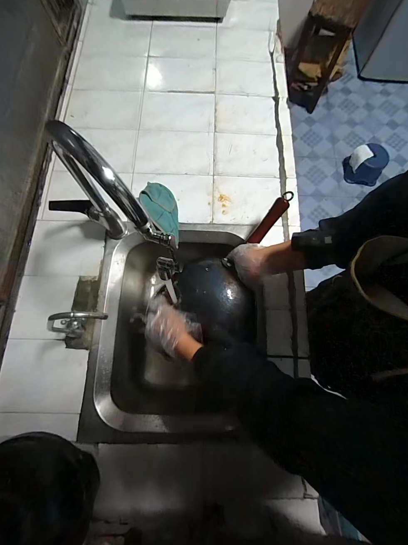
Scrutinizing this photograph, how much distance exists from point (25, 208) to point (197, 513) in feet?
2.59

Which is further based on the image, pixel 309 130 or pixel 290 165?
pixel 309 130

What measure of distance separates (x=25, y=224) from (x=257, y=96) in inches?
30.56

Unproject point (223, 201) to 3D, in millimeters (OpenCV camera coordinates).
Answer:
(55, -196, 634)

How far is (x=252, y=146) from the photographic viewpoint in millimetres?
682

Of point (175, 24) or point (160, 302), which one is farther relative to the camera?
point (175, 24)

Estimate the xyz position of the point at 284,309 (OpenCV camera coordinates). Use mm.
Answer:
(196, 89, 549)

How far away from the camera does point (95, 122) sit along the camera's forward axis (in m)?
0.73

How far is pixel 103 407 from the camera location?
0.50m

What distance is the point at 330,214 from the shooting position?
1.57 m

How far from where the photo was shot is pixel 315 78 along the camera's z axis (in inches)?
60.11

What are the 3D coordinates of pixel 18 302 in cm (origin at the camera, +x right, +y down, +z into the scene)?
(-44.2, 7.1, 57.3)

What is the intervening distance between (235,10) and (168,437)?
1.34m

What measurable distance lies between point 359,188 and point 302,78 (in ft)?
2.75

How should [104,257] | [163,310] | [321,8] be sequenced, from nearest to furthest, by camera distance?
[163,310]
[104,257]
[321,8]

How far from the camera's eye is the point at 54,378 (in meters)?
0.53

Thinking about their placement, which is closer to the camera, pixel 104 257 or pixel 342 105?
pixel 104 257

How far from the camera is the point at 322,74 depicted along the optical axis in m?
1.52

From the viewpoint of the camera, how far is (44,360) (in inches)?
21.23

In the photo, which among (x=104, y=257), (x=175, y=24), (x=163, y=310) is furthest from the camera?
(x=175, y=24)

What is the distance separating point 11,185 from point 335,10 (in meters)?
1.83

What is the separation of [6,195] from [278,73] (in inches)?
34.94

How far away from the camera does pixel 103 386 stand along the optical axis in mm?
516
